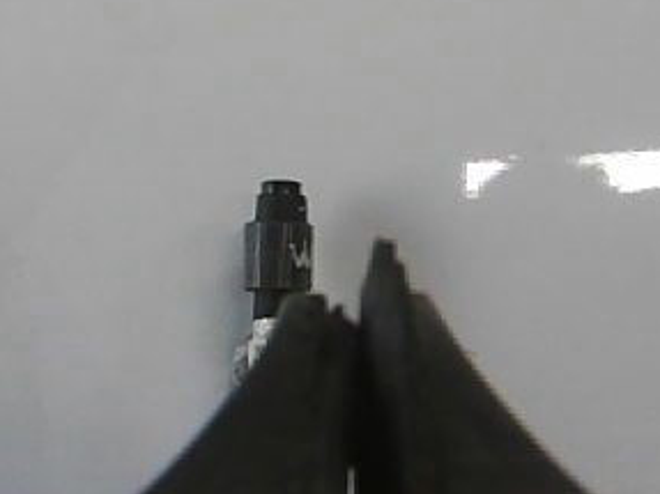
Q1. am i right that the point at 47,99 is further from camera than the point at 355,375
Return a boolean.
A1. True

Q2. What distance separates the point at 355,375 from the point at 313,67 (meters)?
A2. 0.266 m

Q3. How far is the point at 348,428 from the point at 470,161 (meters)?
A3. 0.267 m

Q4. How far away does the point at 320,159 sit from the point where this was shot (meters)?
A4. 0.375 m

